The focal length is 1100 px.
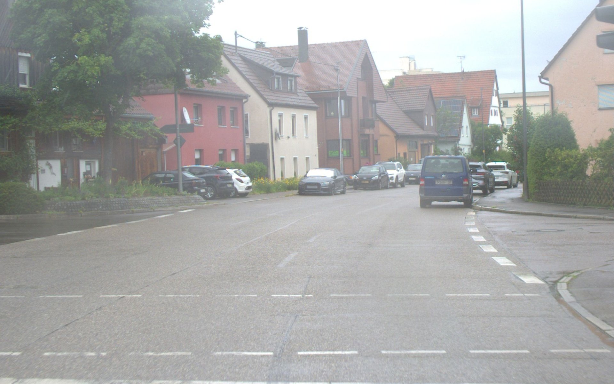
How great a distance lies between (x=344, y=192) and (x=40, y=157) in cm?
2041

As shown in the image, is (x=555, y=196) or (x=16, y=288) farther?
(x=555, y=196)

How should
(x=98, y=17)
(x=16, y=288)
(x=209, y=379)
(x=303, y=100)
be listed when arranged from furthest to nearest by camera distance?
(x=303, y=100)
(x=98, y=17)
(x=16, y=288)
(x=209, y=379)

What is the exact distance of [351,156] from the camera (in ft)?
237

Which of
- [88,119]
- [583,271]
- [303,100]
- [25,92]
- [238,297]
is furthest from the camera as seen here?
[303,100]

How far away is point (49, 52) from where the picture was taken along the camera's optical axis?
3784 cm

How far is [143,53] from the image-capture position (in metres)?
37.1

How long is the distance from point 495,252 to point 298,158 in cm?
4952

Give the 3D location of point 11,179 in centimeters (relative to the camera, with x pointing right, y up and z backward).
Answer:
(-1111, 32, -4148)

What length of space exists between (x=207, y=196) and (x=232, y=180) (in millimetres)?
8314

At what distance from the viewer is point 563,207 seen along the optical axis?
36250 mm

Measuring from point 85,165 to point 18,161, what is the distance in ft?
19.5

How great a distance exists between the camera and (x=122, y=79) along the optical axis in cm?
3947

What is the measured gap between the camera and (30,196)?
34.7 metres

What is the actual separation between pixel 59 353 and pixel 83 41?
94.5 feet

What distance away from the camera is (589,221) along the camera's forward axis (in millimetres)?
31012

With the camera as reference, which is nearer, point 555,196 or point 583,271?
point 583,271

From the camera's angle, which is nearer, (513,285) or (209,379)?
(209,379)

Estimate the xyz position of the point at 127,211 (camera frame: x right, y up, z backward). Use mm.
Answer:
(-5972, -760, -36785)

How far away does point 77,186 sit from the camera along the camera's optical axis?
125 ft

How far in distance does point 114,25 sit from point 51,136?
26.9ft

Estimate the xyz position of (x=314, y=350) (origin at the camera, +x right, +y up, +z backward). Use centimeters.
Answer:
(9, -139, -948)

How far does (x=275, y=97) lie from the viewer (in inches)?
2630
